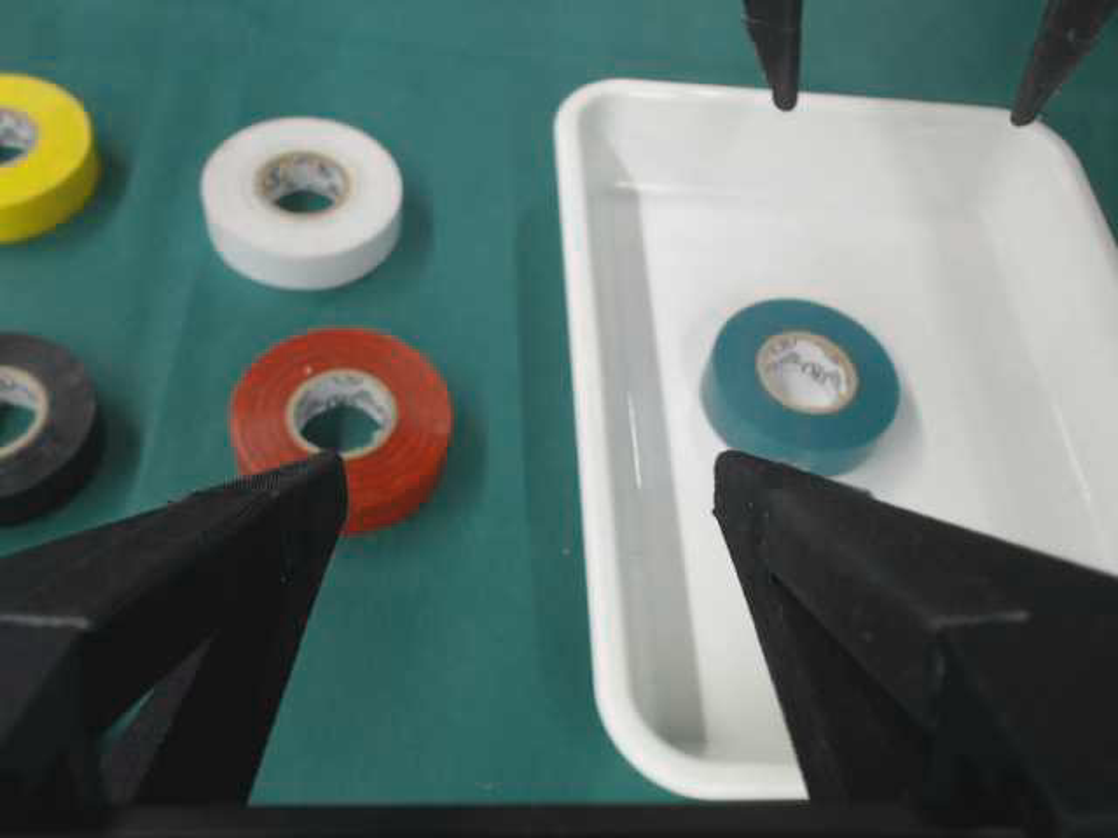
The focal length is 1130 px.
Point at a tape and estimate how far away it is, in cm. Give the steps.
Location: (743, 411)
Edge pixels: (709, 354), (894, 411)
Size in pixels = sqrt((894 - 709)^2 + (411 - 354)^2) = 194 px
True size: about 6.8 cm
Depth = focal length * true size / size in pixels = 1130 * 6.8 / 194 = 39.6 cm
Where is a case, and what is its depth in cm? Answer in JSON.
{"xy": [594, 350], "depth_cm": 37.7}
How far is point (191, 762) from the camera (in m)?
0.118
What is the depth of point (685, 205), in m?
0.480
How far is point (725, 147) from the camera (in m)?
0.470
